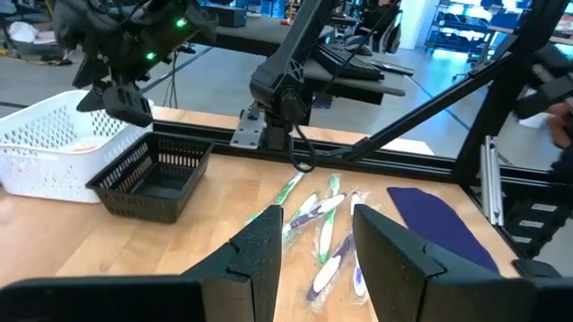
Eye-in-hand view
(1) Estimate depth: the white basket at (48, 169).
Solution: About 34.3 cm from the camera.
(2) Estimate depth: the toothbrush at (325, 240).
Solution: About 37.4 cm from the camera.
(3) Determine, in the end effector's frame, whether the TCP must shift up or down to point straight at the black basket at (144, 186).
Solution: In gripper coordinates, pointing straight at the black basket at (144, 186) requires the gripper to move down.
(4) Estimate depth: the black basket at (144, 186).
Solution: About 42.8 cm from the camera.
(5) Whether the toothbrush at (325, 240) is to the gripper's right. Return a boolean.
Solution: true
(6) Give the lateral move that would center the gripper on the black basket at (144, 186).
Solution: 22.5 cm left or so.
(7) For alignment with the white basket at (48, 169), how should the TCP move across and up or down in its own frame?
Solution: Move the gripper 29.8 cm left and 6.8 cm down.
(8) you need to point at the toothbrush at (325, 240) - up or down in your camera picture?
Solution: Move down in the image.
